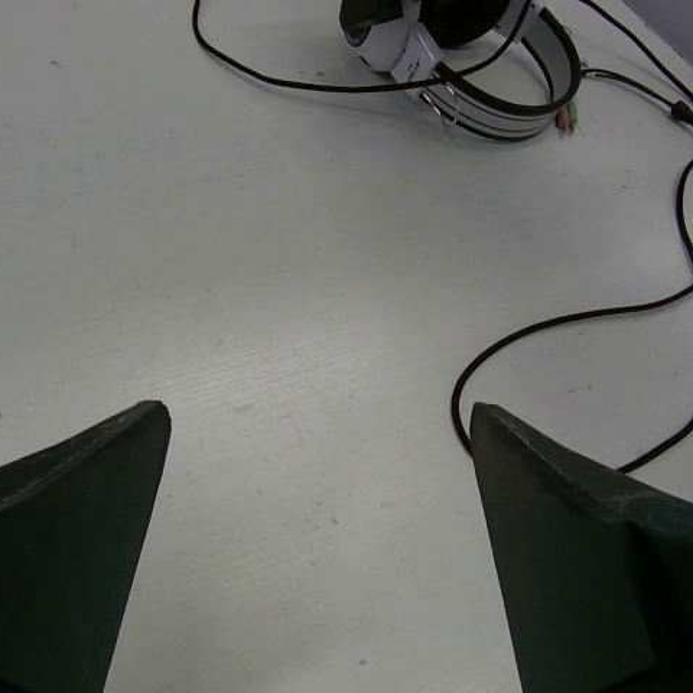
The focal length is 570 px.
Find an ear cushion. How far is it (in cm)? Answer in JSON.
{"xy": [455, 22], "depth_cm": 47.1}
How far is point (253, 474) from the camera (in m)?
0.299
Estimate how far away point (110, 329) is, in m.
0.327
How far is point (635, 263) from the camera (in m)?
0.417
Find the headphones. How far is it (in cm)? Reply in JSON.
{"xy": [400, 36], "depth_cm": 42.3}
